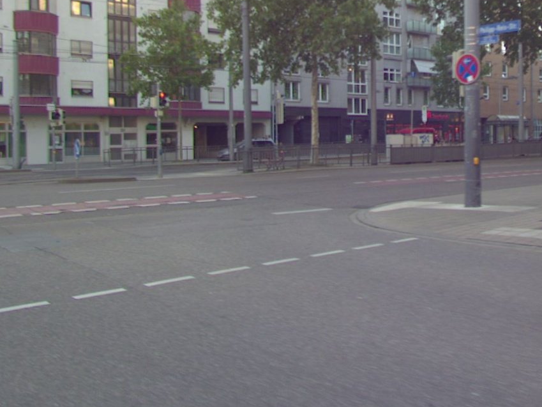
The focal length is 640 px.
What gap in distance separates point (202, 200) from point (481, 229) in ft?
27.2

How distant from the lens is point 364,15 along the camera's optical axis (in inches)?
908

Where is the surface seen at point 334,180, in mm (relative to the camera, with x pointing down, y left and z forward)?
(-774, -2238, 22263)

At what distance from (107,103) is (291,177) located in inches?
1090

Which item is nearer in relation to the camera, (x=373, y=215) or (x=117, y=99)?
(x=373, y=215)

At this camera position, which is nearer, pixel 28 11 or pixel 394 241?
pixel 394 241

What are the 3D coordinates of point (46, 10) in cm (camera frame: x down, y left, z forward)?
(-1274, 1491, 4506)

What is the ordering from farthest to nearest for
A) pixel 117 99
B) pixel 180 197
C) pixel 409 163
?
pixel 117 99 > pixel 409 163 > pixel 180 197

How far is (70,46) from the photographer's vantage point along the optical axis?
46.8m

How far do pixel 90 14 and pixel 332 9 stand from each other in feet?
86.4

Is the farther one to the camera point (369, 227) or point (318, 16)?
point (318, 16)

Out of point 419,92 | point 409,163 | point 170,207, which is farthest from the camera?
point 419,92

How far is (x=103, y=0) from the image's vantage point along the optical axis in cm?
4766

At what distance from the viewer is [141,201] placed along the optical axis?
53.7 ft

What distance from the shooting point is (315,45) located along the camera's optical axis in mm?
24350

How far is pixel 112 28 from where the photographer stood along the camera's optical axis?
1904 inches

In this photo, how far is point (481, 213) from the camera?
11901 mm

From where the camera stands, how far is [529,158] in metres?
35.9

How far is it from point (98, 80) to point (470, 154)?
2800cm

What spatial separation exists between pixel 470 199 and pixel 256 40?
1507cm

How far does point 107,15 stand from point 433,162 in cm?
2836

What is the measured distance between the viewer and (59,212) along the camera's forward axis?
47.7ft

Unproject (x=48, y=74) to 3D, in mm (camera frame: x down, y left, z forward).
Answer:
(-8541, 14722, 45413)
